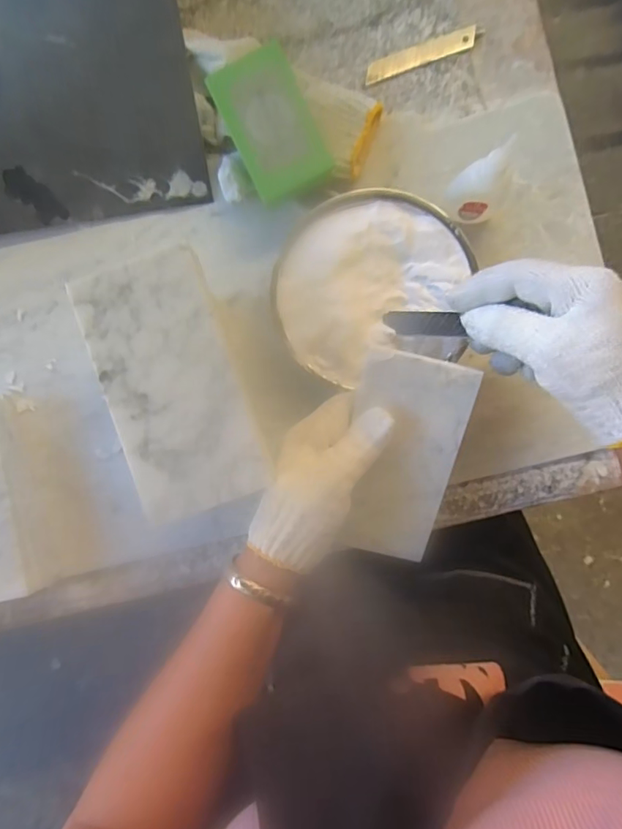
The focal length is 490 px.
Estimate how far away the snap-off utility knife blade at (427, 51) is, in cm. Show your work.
Endpoints: (365, 74), (477, 33)
Real size ≈ 9.9 cm
Size in the image = sqrt((477 - 365)^2 + (74 - 33)^2) = 119 px
Depth = focal length * real size / size in the image = 490 * 9.9 / 119 = 40.8 cm
